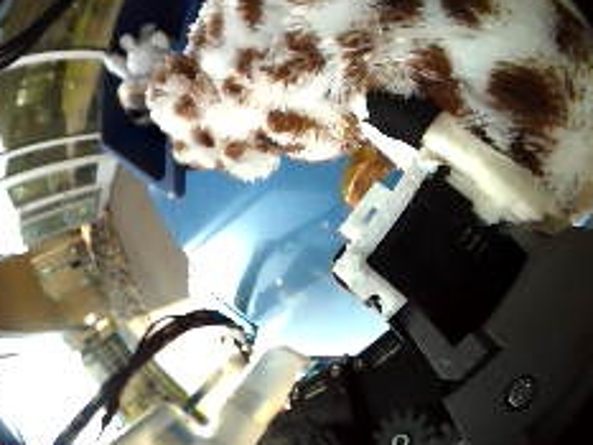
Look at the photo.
Give me the depth of the point at (283, 273). Tell me briefly.
Answer:
Maybe 24.6 centimeters.
Say the depth of the point at (141, 64). Answer in a sentence.
Answer:
Its depth is about 14.6 centimeters.
Does the point at (174, 273) lie farther from the camera than the point at (352, 306)?
Answer:
yes
Does the camera see the point at (141, 87) at a greater distance than the point at (151, 250)?
Answer:
no
Given 100 centimeters, is the point at (146, 263) nearer the camera than that?
Answer:
no
